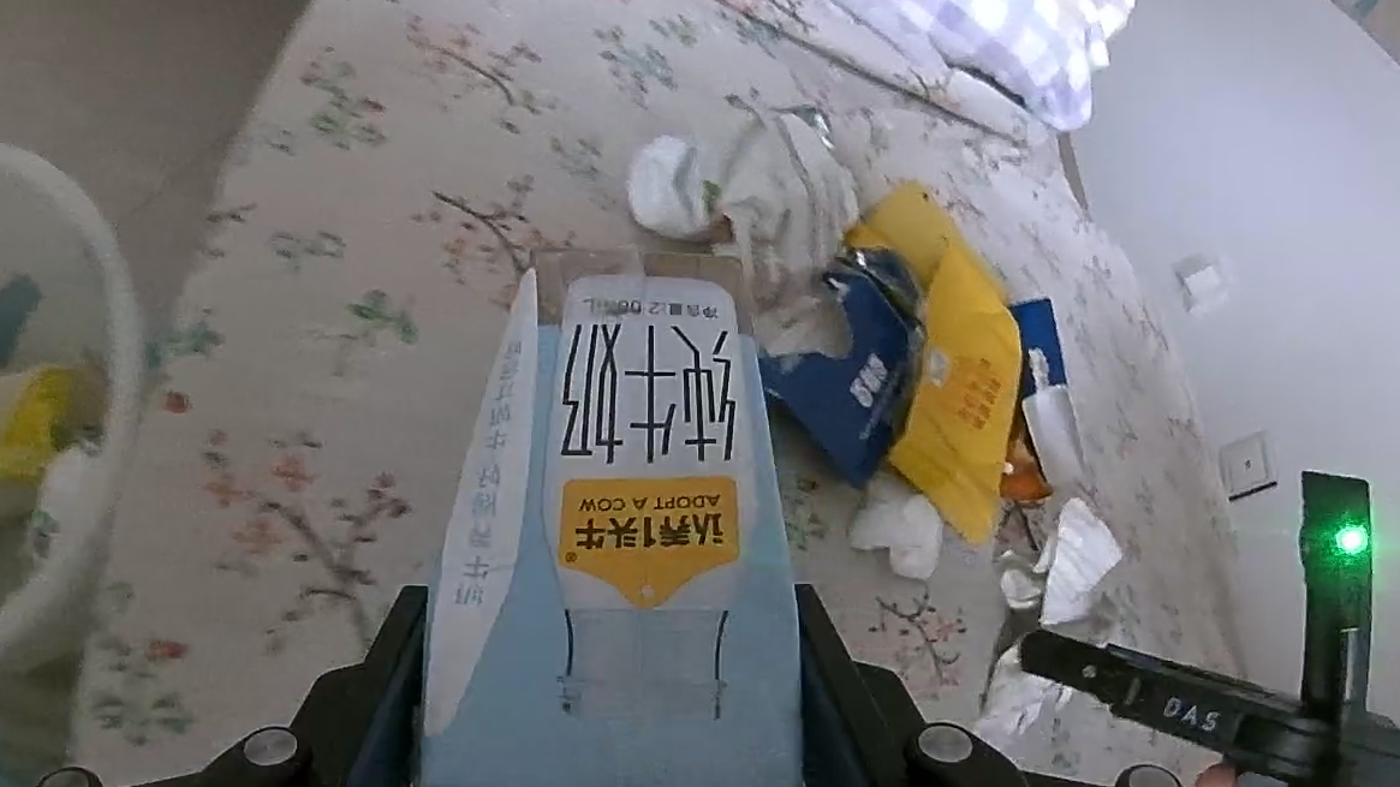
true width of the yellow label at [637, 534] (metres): 0.026
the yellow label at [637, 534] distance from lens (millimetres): 104
